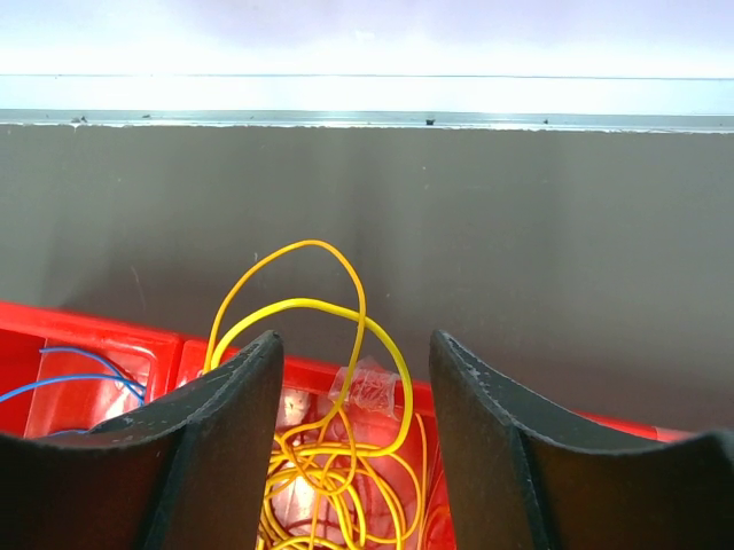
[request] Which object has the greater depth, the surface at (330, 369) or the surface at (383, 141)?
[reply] surface at (383, 141)
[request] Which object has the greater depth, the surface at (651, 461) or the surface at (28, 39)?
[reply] surface at (28, 39)
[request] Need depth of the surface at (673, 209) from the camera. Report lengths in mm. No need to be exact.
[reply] 233
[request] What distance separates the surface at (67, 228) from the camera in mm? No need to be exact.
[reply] 249
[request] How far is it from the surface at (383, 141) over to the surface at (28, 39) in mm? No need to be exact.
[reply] 199
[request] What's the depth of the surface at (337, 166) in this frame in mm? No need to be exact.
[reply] 243
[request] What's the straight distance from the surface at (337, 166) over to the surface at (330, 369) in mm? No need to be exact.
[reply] 124
